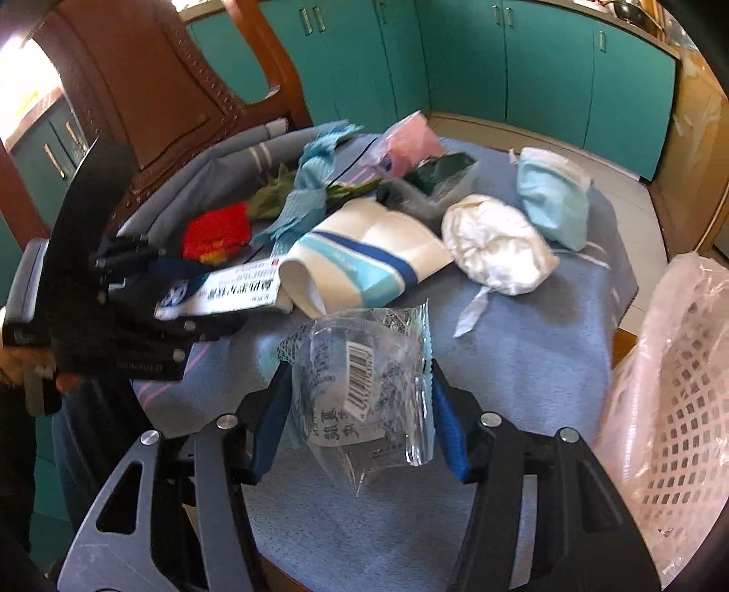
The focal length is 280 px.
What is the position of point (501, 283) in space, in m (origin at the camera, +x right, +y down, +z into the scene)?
(0.081, -0.007, 0.147)

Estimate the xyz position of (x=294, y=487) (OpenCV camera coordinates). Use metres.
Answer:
(-0.035, 0.100, 0.119)

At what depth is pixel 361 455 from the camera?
0.114 metres

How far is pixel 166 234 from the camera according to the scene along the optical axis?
0.232 metres

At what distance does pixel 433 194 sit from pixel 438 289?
0.198 feet

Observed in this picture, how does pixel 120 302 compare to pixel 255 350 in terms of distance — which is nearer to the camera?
pixel 120 302

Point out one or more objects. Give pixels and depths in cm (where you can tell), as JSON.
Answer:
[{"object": "pink bag", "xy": [410, 141], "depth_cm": 18.6}, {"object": "clear plastic wrapper", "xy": [365, 378]}, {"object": "white tissue wad", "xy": [497, 246], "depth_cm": 14.4}, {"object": "blue face mask", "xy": [551, 196], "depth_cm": 14.9}, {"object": "white lined basket", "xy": [675, 392]}]

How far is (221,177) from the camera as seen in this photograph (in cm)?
26.9

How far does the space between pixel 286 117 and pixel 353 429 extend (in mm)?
397

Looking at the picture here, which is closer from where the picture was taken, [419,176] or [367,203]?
[419,176]

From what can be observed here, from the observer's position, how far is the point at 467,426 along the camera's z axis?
0.071 meters

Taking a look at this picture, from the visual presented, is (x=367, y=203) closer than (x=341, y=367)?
No

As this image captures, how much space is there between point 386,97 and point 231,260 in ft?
3.643

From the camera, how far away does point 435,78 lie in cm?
109.4

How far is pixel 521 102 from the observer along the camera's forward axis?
94.7cm

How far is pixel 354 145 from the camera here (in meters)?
0.313

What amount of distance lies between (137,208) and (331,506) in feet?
1.045

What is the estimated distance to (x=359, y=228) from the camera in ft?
0.603
